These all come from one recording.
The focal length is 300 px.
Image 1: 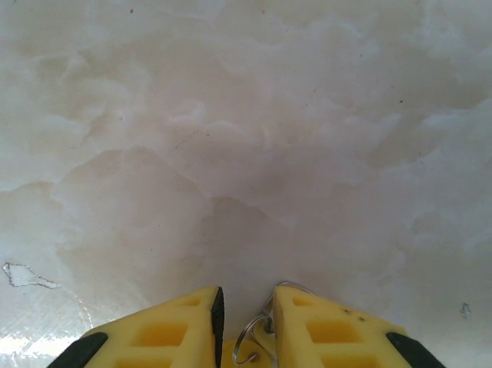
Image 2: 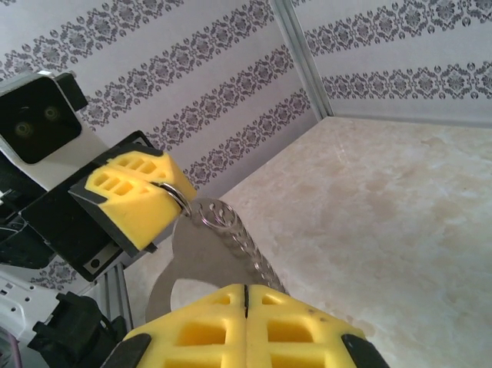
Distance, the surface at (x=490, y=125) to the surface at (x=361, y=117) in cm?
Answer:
31.7 cm.
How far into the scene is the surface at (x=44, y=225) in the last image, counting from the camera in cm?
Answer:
18.2 cm.
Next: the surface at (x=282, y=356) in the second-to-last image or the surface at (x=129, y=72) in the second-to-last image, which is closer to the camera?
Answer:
The surface at (x=282, y=356) in the second-to-last image.
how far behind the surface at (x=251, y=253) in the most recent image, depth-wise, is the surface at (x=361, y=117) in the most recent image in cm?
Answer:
65.3 cm.
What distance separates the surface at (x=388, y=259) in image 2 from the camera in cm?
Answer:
41.5 cm.
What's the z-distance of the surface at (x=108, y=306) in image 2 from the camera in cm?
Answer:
65.0 cm.
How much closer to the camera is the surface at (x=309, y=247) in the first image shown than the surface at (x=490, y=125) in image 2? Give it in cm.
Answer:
45.4 cm.
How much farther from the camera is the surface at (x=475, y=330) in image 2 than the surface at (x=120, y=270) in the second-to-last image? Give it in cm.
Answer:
20.6 cm.
